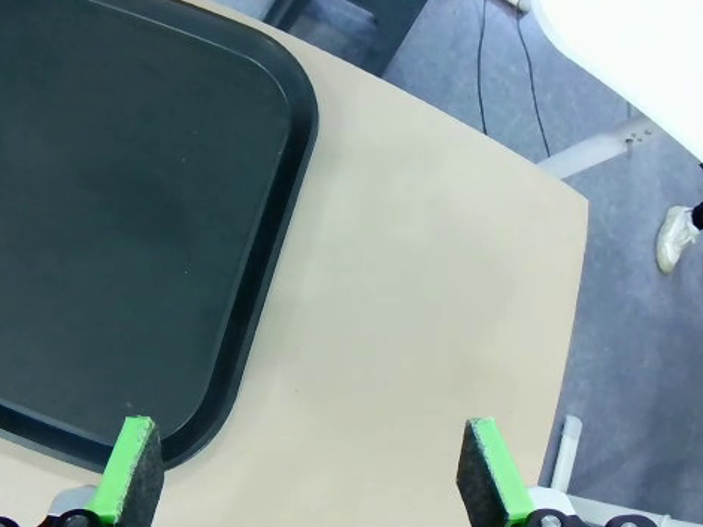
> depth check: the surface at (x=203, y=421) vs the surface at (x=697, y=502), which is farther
The surface at (x=697, y=502)
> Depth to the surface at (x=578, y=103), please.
63.8 in
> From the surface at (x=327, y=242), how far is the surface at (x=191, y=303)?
3.5 in
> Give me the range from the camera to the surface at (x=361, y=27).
42.7 in
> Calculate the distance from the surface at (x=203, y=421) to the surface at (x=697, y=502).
80.6 in
